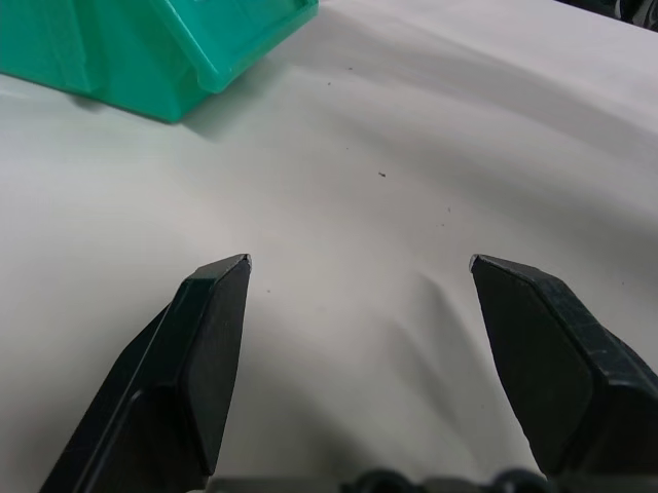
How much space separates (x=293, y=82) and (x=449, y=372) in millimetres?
164

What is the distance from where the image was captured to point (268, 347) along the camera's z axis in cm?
9.8

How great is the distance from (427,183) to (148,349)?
0.412 ft

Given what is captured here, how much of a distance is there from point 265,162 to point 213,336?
0.307 ft

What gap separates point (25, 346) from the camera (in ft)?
0.284

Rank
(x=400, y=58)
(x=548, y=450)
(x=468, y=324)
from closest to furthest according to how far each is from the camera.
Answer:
(x=548, y=450) < (x=468, y=324) < (x=400, y=58)

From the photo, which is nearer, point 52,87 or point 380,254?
point 380,254

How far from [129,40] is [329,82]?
0.344 feet

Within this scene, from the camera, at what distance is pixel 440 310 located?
4.55 inches

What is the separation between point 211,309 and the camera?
7.4 cm

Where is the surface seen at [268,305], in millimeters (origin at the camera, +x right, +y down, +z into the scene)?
(-16, 15, 107)

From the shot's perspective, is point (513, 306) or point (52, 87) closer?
point (513, 306)

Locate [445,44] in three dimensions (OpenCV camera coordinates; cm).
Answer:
(8.6, -15.0, 29.6)

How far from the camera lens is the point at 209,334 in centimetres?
7.1

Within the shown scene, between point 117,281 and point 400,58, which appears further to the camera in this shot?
point 400,58

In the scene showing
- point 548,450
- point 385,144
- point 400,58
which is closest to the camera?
point 548,450

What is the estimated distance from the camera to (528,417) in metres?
0.077

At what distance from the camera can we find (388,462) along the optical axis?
0.286 feet

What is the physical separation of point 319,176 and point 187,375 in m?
0.104

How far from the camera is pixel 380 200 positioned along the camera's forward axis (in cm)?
14.8

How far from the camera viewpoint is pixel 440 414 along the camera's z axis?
0.095 metres

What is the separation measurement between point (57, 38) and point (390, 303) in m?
0.148

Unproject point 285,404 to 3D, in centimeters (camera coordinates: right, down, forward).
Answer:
(-1.0, 3.5, 9.0)
